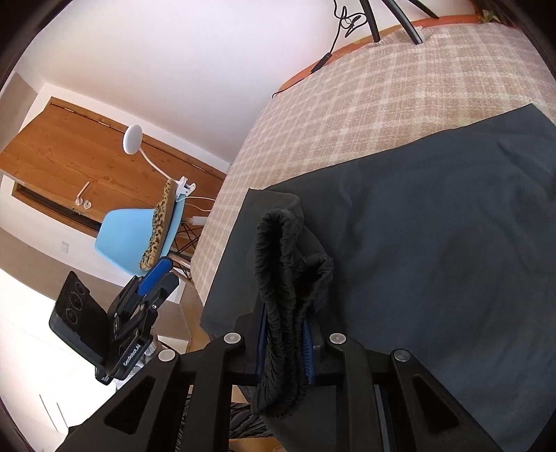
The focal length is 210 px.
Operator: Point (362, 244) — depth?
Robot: Relative to the camera, point (362, 244) sits at a depth of 0.142 meters.
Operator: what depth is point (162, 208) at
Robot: Relative to the camera, point (162, 208) sits at a depth of 0.741 meters.
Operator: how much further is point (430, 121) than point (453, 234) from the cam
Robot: Point (430, 121) is farther from the camera than point (453, 234) by 0.044 meters.
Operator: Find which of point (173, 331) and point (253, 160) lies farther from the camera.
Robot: Between point (173, 331) and point (253, 160), the greater distance from the camera belongs to point (173, 331).
